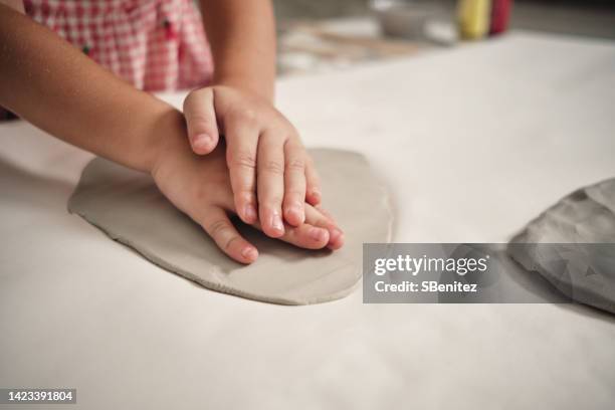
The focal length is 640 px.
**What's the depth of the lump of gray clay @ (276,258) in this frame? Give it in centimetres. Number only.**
40.9

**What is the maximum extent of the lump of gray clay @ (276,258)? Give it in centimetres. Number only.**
21.5

